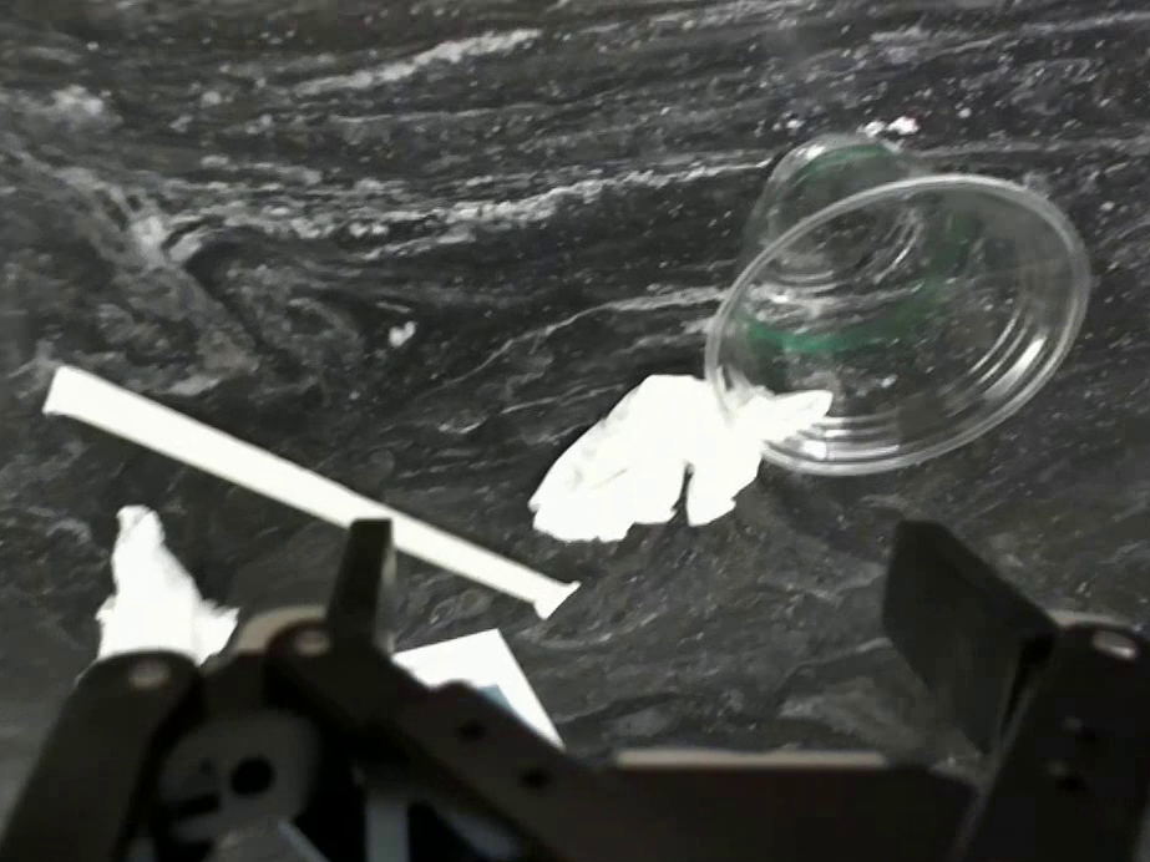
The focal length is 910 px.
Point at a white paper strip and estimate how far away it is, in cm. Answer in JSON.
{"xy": [89, 400], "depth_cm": 36.1}
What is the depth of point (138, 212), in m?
0.307
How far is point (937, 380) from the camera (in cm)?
38.0
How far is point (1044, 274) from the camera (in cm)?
34.6
